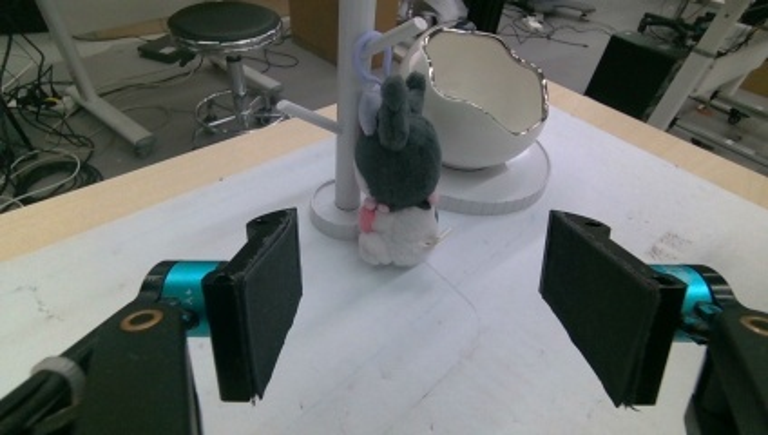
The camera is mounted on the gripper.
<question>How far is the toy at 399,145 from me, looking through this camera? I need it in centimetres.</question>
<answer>I'd say 22.7 cm.</answer>
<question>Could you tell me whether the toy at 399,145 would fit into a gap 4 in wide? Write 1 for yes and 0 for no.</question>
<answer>1</answer>
